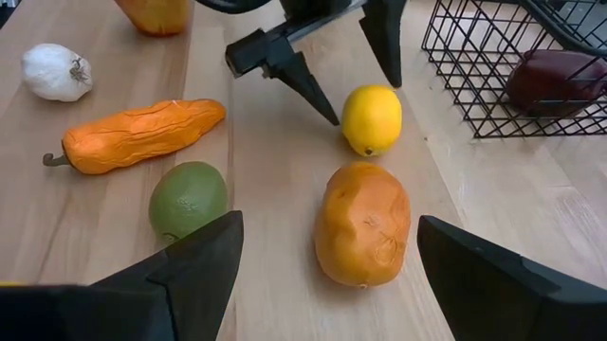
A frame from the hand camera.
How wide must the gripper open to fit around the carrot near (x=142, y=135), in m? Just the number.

0.040

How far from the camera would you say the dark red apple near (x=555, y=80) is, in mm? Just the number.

300

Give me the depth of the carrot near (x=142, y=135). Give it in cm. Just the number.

22.9

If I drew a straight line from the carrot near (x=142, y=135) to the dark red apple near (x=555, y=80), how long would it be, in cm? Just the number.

38.1

